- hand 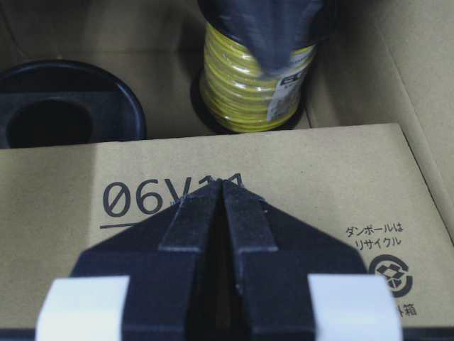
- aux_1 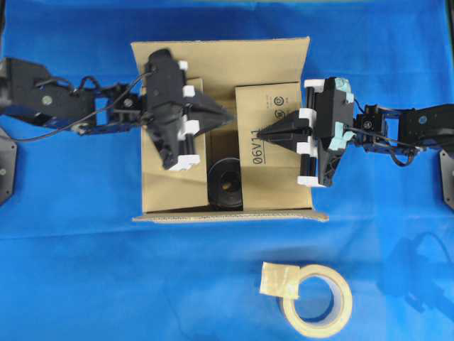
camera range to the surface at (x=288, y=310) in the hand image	3.1 inches
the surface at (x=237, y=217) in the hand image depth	4.8 inches
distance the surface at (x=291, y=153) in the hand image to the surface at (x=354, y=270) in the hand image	4.1 inches
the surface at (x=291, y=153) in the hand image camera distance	7.3 inches
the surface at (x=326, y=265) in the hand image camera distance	3.5 inches
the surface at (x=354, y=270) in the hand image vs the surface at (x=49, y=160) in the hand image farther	the surface at (x=49, y=160) in the hand image
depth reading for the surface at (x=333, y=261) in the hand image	3.5 inches
